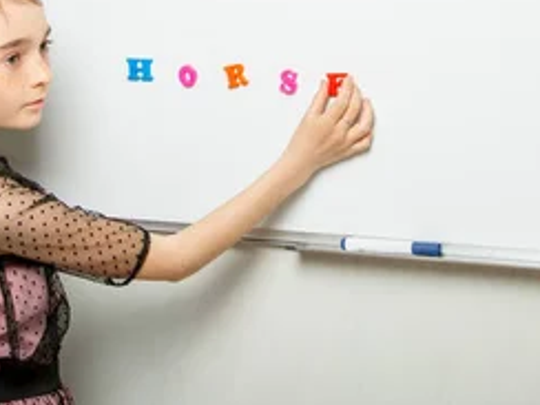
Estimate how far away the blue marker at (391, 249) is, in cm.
143.2
